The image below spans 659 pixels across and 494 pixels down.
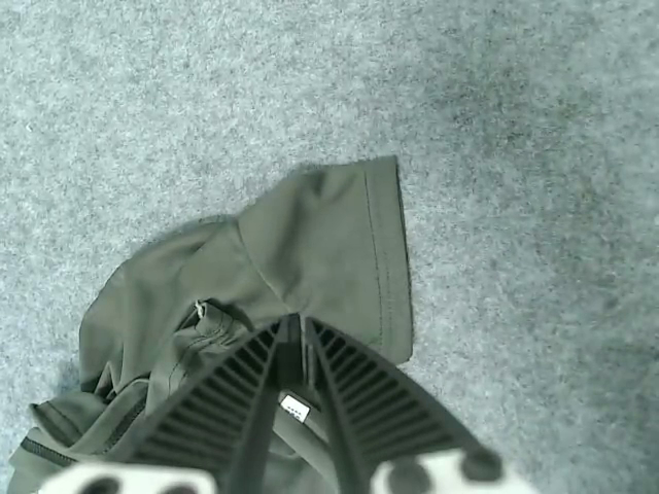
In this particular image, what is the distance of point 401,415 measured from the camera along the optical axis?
3.40 inches

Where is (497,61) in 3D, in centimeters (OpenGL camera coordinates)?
(9.1, 10.0, -25.0)

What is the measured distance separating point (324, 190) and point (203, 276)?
3.29 inches

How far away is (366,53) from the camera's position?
264mm

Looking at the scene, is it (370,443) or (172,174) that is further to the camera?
(172,174)

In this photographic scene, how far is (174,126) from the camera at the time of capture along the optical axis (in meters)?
0.288

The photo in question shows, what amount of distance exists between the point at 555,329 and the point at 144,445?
8.94 inches

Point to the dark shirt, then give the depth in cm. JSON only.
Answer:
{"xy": [320, 237], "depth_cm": 26.5}

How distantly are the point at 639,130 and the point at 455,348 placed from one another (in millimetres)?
147

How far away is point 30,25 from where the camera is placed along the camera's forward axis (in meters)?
0.306

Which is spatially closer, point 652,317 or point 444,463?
point 444,463

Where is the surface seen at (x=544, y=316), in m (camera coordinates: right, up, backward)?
(0.115, -0.036, -0.249)

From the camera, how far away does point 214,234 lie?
0.868 ft

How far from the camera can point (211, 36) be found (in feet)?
0.923

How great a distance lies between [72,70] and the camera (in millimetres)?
300

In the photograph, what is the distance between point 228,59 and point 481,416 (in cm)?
25.2

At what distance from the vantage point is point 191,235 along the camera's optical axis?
0.893 ft
